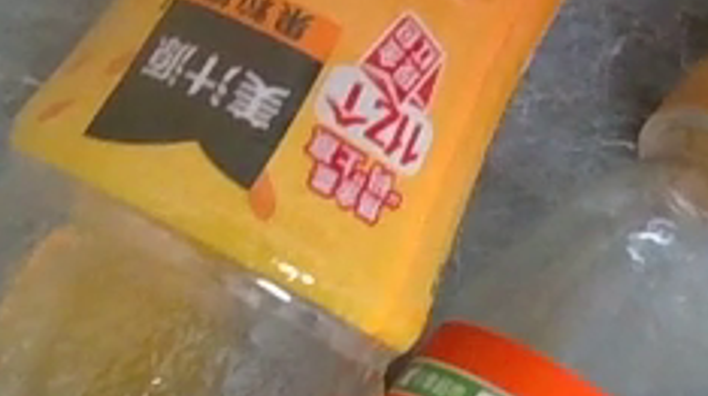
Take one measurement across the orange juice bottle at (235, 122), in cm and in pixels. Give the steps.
True size ≈ 5.4 cm
Edge pixels: (93, 32), (443, 254)
Size in the image = √((443 - 93)² + (254 - 32)²) = 414 px
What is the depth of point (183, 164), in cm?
13.8
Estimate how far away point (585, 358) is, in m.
0.176
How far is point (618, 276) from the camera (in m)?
0.189
